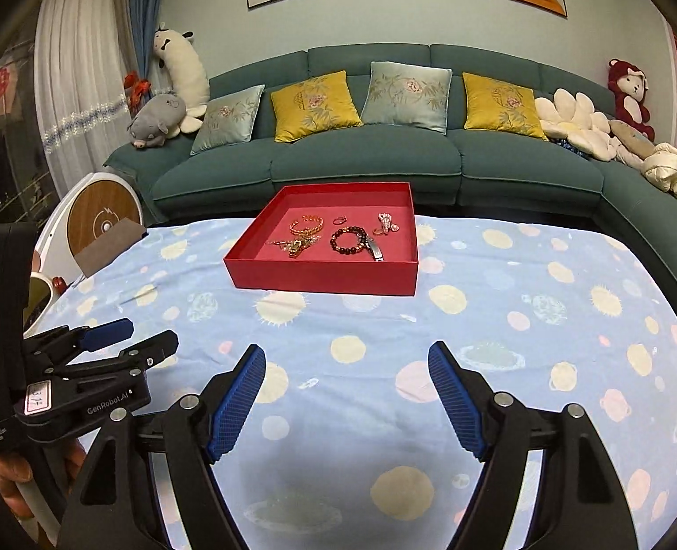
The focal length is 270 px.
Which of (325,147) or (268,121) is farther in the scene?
(268,121)

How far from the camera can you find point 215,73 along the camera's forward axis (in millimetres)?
1358

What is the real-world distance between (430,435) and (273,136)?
4.782ft

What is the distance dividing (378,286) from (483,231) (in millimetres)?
223

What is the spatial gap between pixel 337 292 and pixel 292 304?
5.6 cm

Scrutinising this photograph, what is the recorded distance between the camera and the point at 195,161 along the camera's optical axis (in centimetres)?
110.3

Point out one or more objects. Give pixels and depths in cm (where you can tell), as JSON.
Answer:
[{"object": "dark bead bracelet", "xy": [350, 242]}, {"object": "red tray", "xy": [320, 277], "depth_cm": 31.3}, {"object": "gold chain bracelet", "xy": [306, 224]}]

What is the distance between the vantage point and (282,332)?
11.31 inches

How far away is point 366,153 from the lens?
884mm

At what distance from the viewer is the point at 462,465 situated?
0.511 ft

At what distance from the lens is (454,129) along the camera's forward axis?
41.41 inches

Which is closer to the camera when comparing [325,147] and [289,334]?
[289,334]

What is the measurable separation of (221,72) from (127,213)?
3.798ft

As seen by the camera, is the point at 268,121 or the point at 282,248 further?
the point at 268,121

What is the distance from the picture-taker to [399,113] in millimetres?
1067

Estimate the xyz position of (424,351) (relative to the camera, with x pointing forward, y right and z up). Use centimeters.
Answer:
(24.8, 8.3, -7.4)

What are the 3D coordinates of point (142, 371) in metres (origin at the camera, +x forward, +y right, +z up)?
(0.111, -0.106, -0.052)

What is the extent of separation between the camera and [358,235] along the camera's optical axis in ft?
1.358
